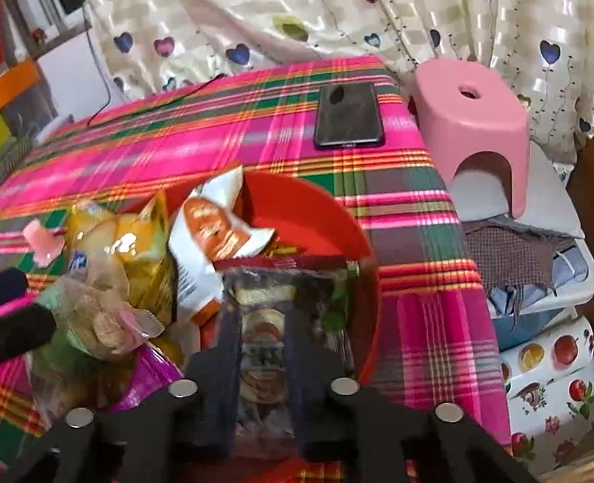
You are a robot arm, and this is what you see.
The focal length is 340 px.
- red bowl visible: yes
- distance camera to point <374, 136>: 33.0 centimetres
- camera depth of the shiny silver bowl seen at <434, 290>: not found
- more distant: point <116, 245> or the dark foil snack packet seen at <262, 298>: point <116, 245>
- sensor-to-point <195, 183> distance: 24.9 centimetres
